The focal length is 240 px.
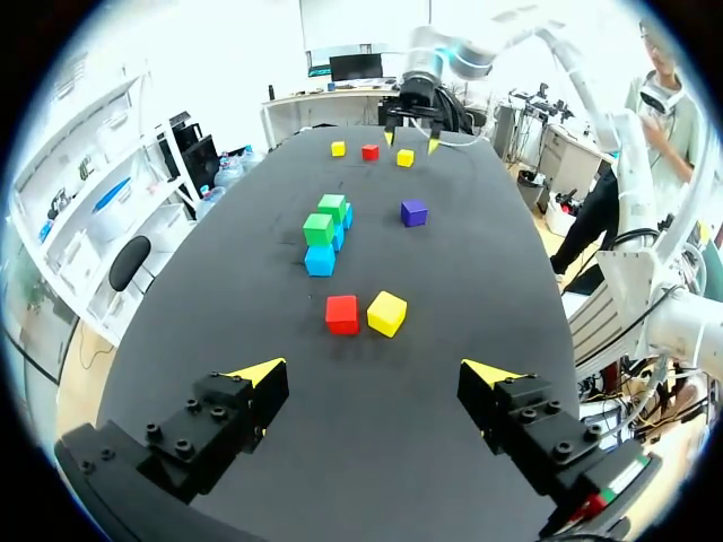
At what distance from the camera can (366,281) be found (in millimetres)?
294

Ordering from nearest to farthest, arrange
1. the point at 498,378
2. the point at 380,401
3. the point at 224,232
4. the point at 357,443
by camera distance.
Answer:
the point at 498,378, the point at 357,443, the point at 380,401, the point at 224,232

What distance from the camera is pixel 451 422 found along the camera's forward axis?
18.3 cm

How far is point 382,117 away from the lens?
2140mm

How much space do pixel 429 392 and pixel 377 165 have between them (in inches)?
18.78

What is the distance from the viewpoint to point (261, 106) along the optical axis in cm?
209.2

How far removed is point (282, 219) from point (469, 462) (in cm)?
43.1

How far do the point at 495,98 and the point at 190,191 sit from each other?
2.422 meters

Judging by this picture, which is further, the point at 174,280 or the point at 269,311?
the point at 174,280

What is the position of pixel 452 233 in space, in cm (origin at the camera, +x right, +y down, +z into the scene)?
(12.3, -6.6, 34.7)

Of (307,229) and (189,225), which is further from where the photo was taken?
(189,225)

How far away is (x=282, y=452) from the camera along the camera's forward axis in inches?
6.59

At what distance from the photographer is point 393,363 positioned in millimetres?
227

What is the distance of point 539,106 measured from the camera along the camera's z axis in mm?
1323

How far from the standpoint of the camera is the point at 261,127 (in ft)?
7.434

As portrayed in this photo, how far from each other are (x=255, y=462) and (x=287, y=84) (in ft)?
11.988

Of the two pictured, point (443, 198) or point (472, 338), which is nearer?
point (472, 338)

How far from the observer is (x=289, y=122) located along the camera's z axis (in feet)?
8.932

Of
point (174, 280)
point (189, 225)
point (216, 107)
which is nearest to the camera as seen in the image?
point (174, 280)

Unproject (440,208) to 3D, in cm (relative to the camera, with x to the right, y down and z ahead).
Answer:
(11.7, -11.7, 38.9)

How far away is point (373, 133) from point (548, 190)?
1.713 metres

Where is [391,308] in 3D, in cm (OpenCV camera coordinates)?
(1.9, 3.2, 23.3)

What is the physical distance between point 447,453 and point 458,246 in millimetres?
268
